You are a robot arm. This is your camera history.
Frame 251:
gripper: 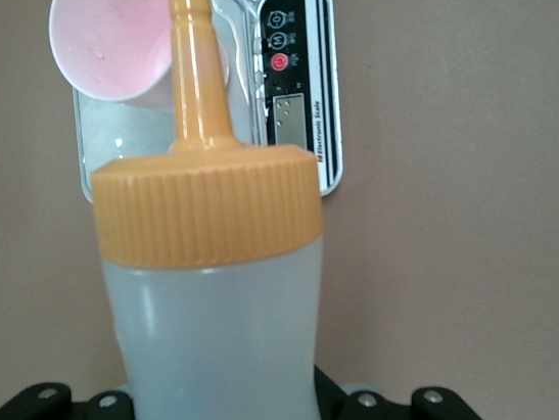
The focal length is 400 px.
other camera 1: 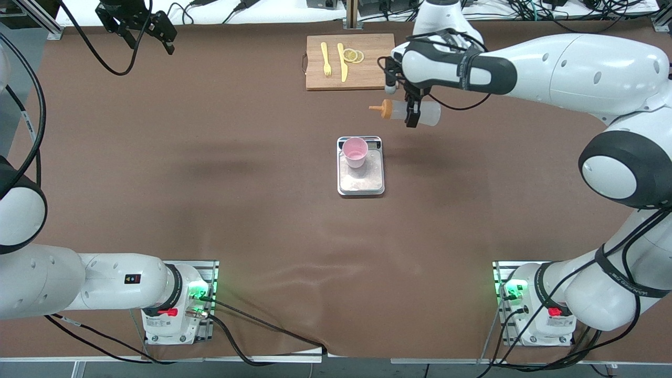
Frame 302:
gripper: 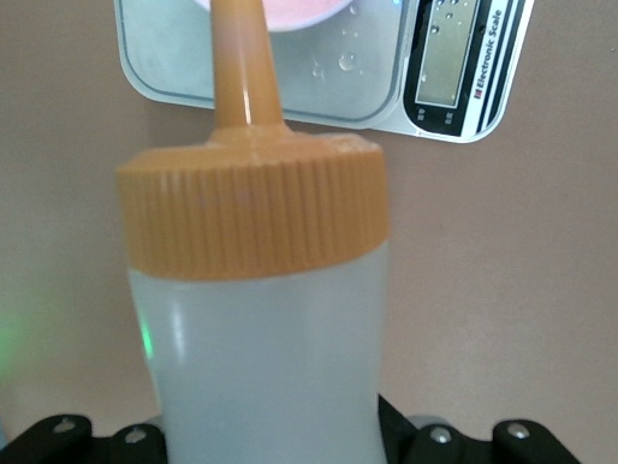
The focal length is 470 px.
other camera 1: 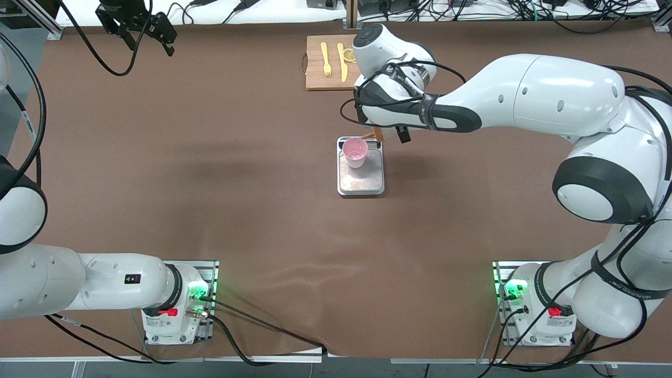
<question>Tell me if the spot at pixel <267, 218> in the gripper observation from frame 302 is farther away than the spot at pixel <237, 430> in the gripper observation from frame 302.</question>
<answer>No</answer>
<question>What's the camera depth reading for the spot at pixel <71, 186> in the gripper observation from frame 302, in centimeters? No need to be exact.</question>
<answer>34 cm</answer>
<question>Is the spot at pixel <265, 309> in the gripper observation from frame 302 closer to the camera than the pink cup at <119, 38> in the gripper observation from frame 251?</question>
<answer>Yes</answer>
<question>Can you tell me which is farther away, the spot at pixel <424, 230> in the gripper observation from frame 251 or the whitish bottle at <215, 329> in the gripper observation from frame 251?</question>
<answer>The spot at pixel <424, 230> in the gripper observation from frame 251</answer>
